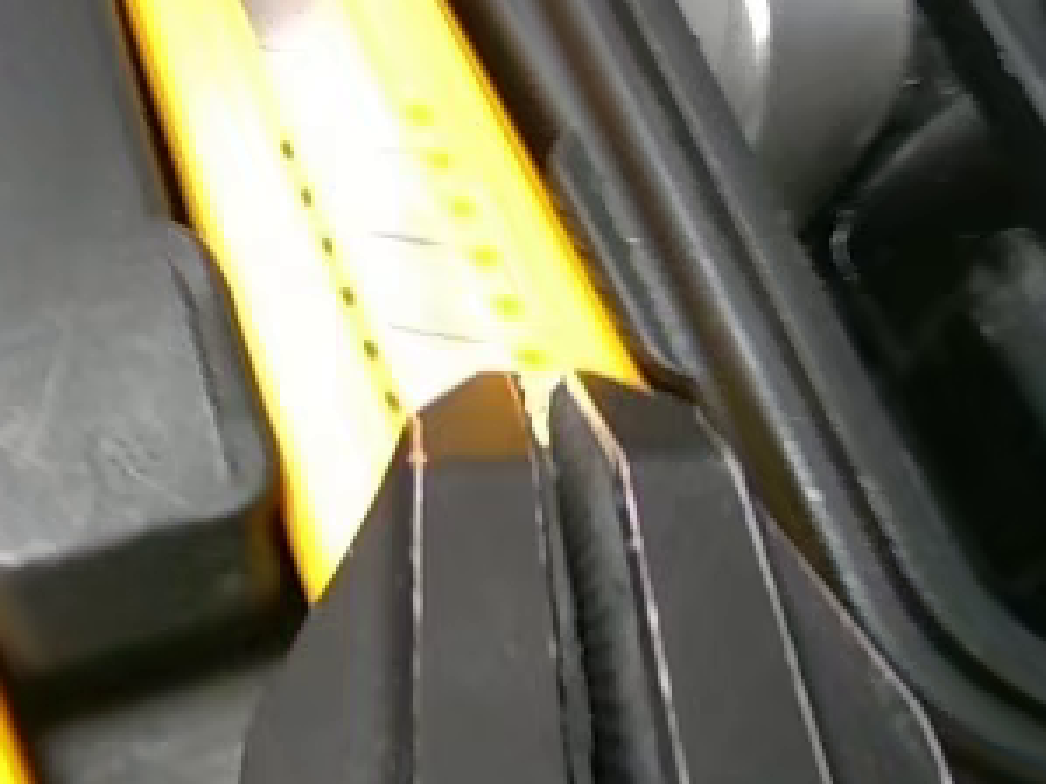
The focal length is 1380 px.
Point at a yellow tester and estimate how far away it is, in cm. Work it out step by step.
Position in the image: (369, 201)
Opposite edges: (188, 194), (470, 53)
Apparent size = sqrt((470 - 188)**2 + (194 - 53)**2) = 315 px
Physical size ~ 2.8 cm
Distance = focal length * physical size / apparent size = 1380 * 2.8 / 315 = 12.3 cm
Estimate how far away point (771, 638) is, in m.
0.067
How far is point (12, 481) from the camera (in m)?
0.097
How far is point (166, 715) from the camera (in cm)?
9.9
